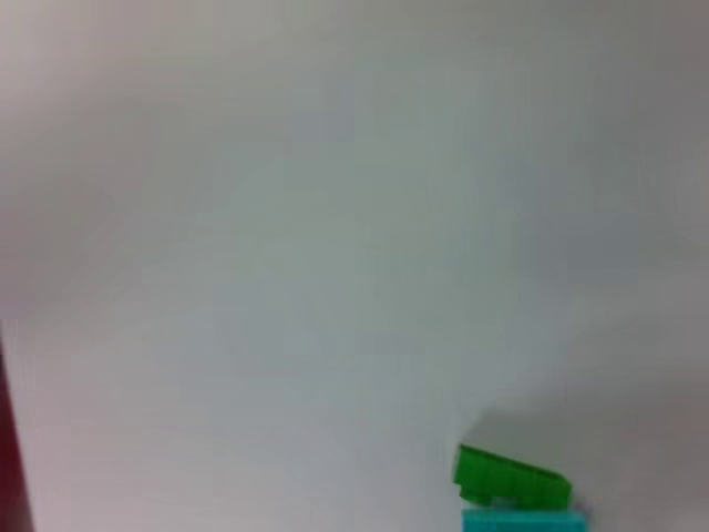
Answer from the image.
How far back from the lens is the spot at pixel (398, 63)?
Answer:
0.222 meters.
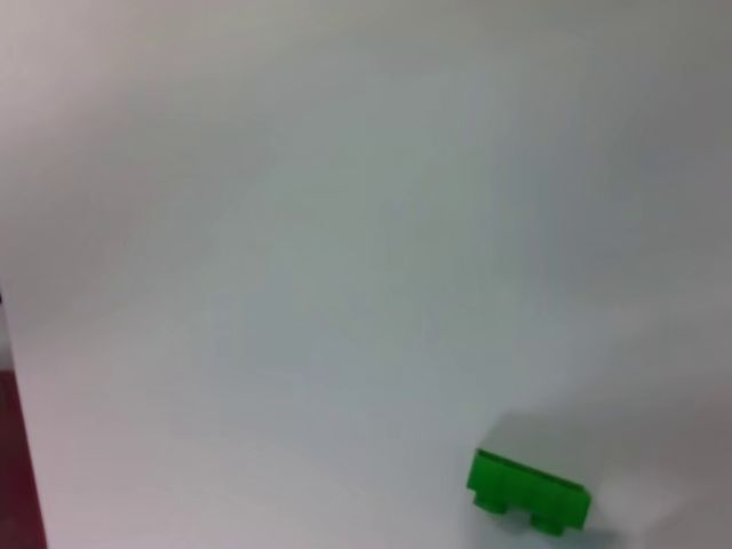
How far back from the lens is the spot at pixel (40, 419)?
Answer:
0.226 meters.
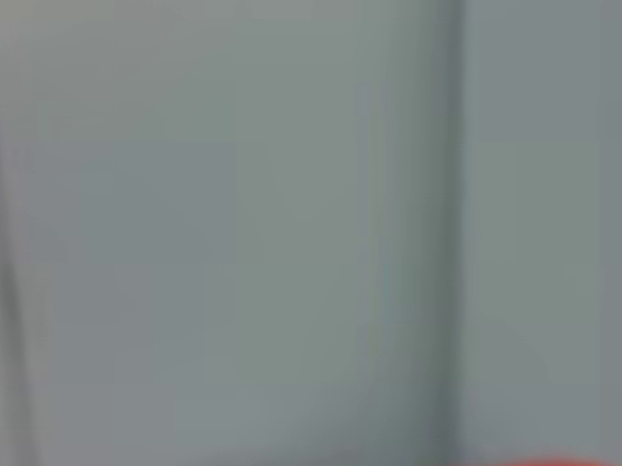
How far back from the lens is the spot at pixel (384, 118)?
Answer:
0.815 meters.
